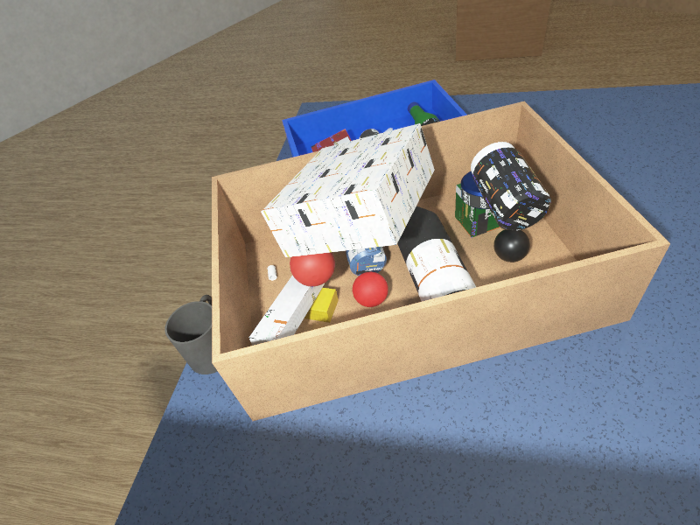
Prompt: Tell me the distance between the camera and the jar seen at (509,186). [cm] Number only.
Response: 66.3

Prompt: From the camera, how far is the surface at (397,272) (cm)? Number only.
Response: 83.9

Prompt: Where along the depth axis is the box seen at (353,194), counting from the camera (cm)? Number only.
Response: 58.5

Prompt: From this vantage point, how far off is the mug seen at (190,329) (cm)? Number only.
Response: 76.8

